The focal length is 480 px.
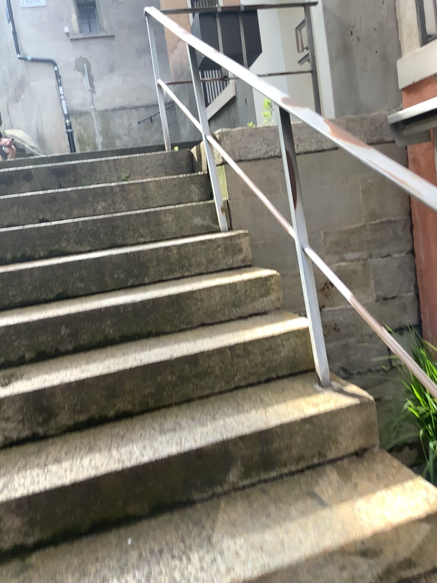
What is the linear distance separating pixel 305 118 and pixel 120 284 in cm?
116

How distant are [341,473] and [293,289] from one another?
133cm

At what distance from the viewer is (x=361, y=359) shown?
2.76 meters

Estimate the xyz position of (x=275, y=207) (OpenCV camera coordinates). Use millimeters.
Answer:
(313, -420, 2611)

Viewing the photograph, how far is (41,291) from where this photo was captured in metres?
2.05

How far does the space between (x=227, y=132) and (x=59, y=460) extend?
1829 mm

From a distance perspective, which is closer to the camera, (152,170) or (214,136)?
(214,136)

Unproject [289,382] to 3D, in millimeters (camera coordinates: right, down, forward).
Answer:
(256, 348, 1727)

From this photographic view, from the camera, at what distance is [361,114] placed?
3012 millimetres

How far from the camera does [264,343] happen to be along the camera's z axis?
1709mm

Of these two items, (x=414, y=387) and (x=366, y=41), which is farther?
(x=366, y=41)

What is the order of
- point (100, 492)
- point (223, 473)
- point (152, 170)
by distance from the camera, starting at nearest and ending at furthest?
1. point (100, 492)
2. point (223, 473)
3. point (152, 170)

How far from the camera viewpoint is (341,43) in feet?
10.4

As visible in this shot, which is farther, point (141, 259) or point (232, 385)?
point (141, 259)

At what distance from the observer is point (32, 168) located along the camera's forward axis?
2.99 m

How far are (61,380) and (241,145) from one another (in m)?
1.58

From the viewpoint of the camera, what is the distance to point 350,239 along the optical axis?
9.10 ft

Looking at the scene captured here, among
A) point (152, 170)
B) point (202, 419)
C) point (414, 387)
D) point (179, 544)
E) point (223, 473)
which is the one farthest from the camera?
point (152, 170)

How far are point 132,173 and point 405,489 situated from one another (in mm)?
2403

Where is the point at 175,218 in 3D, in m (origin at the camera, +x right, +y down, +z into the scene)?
(-0.22, -0.35, 2.57)

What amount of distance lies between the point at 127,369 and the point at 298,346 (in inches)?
24.2

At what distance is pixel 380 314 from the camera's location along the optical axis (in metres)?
2.93

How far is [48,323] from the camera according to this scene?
71.1 inches
